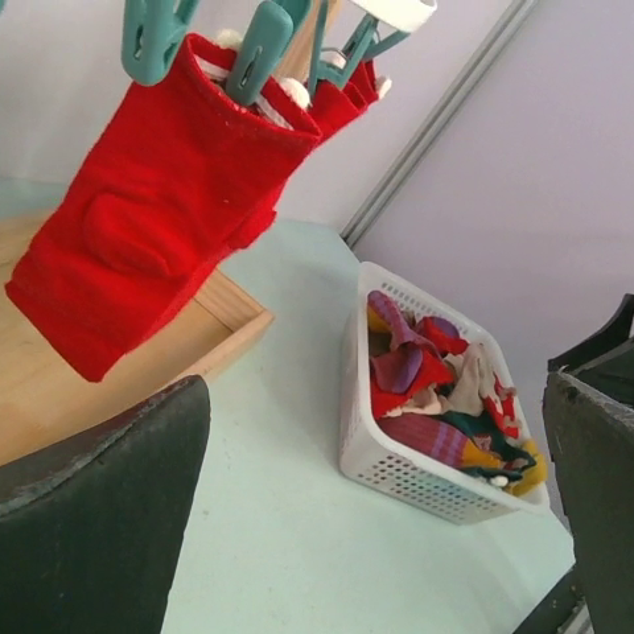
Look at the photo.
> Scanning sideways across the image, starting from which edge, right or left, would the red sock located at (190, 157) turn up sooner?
Left.
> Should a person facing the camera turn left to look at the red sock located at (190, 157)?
No.
